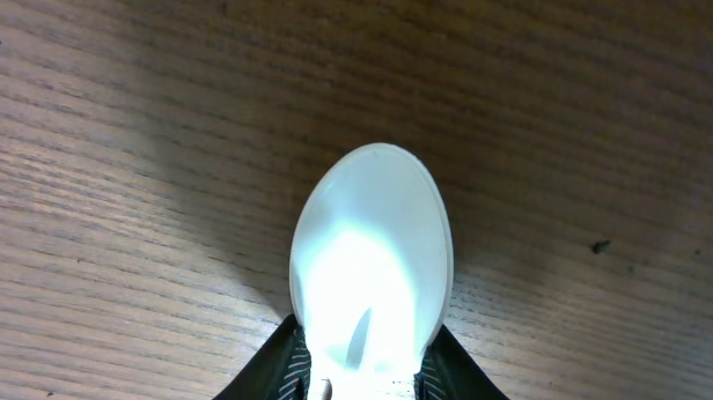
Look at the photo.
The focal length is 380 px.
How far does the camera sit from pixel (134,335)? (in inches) roughly 4.0 in
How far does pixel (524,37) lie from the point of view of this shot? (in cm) roughly 6.7 cm
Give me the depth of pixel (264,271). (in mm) roughly 90 mm
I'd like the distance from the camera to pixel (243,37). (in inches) roughly 2.7 in
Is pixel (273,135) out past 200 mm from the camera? no
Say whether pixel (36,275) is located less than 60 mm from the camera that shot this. no
